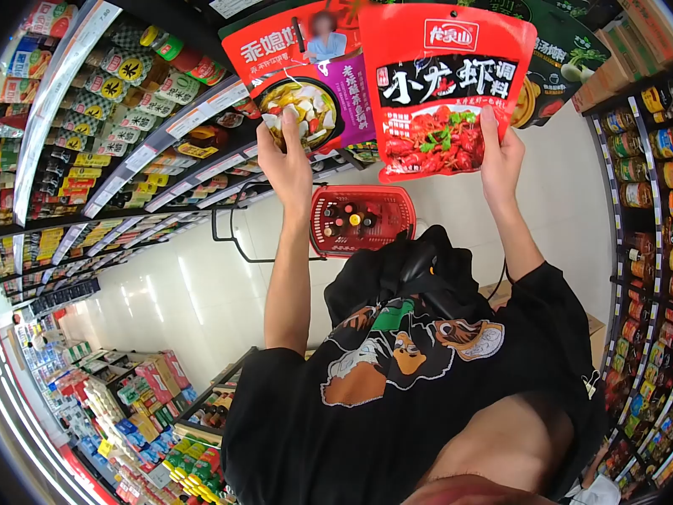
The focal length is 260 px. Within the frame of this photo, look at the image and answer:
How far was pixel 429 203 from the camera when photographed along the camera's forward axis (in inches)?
50.69

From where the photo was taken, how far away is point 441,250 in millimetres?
488

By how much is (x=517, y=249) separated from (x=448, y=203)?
98.6cm

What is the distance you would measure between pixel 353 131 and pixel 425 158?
11.9 centimetres

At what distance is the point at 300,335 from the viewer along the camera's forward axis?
41.7 cm

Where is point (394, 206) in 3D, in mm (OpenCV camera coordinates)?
(297, -235, 1301)

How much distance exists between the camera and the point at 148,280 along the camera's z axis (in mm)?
3726

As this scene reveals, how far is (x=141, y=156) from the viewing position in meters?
0.43

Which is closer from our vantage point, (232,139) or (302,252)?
(302,252)

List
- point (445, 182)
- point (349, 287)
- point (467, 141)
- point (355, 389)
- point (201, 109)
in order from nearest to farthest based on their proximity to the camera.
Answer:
point (355, 389)
point (467, 141)
point (201, 109)
point (349, 287)
point (445, 182)

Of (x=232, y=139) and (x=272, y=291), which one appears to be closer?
(x=272, y=291)

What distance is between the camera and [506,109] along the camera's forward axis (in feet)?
0.73

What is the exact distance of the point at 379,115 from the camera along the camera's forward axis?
27.0cm

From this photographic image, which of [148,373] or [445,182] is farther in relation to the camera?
[148,373]

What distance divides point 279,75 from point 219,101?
186 mm

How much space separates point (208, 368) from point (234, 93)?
2210 millimetres

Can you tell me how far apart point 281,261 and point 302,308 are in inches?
3.39

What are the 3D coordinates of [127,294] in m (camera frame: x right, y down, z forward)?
(-4.247, 0.878, 3.920)

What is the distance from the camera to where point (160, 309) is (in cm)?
376.1

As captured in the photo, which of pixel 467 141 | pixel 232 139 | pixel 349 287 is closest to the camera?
pixel 467 141

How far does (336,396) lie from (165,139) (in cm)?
55.9

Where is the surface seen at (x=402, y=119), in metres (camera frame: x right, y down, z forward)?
(0.075, -0.154, 0.264)

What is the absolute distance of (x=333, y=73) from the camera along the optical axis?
277 mm
